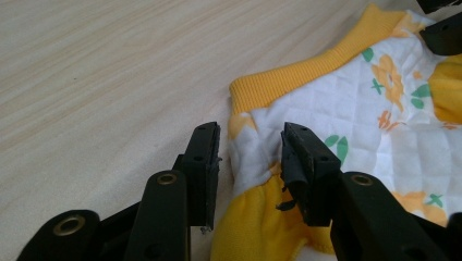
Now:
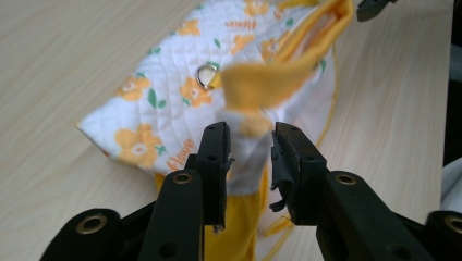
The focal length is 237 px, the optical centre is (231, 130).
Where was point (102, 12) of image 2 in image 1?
[320, 31]
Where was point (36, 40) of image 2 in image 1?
[220, 59]
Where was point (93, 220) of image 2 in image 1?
on the gripper
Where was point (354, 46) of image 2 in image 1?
out of view
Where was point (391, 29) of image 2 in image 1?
out of view
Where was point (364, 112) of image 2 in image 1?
out of view
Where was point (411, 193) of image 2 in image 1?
out of view
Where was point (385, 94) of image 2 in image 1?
out of view
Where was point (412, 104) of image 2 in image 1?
out of view
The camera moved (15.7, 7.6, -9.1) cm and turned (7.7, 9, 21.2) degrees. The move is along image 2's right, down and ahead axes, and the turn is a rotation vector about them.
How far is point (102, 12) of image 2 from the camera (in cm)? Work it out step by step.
Match in image 1: (320, 31)
Lens distortion: small
Corrected for the turn = (320, 31) rotated by (-7.7, -9, -21.2) degrees = (245, 52)
Parallax in x = 245 − 102 = 143 px
Pixels from centre = 245 − 231 = 14 px
Depth = (focal length × move right − pixels from centre × move ahead) ÷ parallax = (237 × 15.7 − 14 × (-9.1)) ÷ 143 = (3720.9 − (-127.4)) ÷ 143 = 3848.3 ÷ 143 = 26.9 cm
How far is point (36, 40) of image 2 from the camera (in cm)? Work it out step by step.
Match in image 1: (220, 59)
Lens distortion: small
Corrected for the turn = (220, 59) rotated by (-7.7, -9, -21.2) degrees = (164, 106)
Parallax in x = 164 − 36 = 128 px
Pixels from centre = 164 − 231 = -67 px
Depth = (focal length × move right − pixels from centre × move ahead) ÷ parallax = (237 × 15.7 − (-67) × (-9.1)) ÷ 128 = (3720.9 − 609.7) ÷ 128 = 3111.2 ÷ 128 = 24.3 cm
